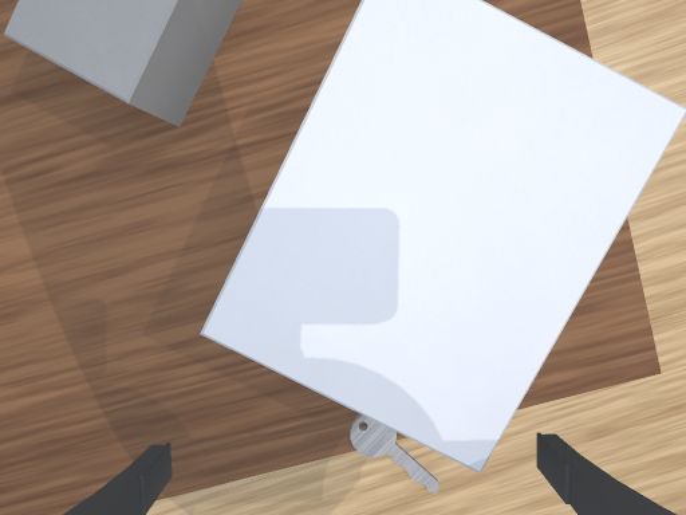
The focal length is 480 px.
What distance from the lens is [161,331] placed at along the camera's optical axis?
21.1 centimetres

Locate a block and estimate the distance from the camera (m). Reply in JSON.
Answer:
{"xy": [129, 44], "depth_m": 0.152}

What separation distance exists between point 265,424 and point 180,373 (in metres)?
0.044

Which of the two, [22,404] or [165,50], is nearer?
[165,50]

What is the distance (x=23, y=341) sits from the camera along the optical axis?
21.3cm

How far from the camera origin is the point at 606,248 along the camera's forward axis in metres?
0.115

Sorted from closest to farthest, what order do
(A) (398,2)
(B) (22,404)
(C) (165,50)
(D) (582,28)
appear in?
(A) (398,2) < (C) (165,50) < (D) (582,28) < (B) (22,404)

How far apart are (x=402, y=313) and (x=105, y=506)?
0.074 m

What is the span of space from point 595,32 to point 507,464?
0.186 m

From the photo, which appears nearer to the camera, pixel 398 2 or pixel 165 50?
pixel 398 2

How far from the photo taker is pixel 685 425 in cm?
21.1

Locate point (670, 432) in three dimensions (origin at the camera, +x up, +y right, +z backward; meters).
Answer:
(-0.077, 0.144, -0.211)

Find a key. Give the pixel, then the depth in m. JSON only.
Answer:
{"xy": [386, 444], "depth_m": 0.211}

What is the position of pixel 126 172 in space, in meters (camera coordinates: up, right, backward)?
(0.036, -0.092, -0.204)

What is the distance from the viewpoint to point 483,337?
11.8cm

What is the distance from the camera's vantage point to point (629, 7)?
0.634 feet

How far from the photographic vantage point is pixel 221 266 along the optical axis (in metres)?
0.208

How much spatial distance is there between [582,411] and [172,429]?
0.182m

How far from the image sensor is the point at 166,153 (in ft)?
0.666

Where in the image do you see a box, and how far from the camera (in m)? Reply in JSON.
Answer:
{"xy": [440, 219], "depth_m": 0.115}
